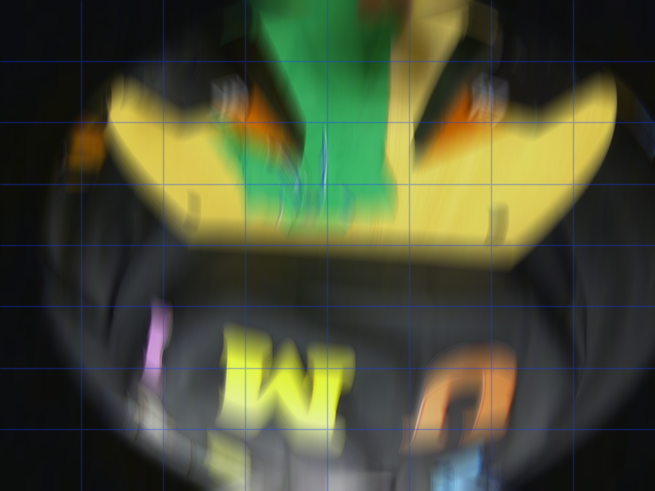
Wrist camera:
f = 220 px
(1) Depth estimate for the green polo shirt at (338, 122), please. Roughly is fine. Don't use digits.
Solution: Ten inches
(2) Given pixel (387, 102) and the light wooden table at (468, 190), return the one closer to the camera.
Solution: Pixel (387, 102)
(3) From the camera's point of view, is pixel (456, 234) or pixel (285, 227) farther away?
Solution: Pixel (285, 227)
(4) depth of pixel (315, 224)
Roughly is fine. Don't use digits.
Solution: Twenty inches
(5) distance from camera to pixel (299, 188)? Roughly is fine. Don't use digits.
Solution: Sixteen inches
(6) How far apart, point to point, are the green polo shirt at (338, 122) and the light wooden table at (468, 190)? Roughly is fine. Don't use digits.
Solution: Ten inches
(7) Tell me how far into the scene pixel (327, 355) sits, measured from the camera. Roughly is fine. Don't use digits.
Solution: Seventeen inches
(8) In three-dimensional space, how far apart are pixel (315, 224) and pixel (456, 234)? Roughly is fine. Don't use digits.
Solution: Thirteen inches
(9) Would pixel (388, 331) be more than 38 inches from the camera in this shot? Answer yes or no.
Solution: No
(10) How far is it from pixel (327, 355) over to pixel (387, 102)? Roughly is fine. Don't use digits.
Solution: Twenty-one inches
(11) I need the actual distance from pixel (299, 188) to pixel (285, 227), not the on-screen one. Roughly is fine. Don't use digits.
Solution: Seven inches
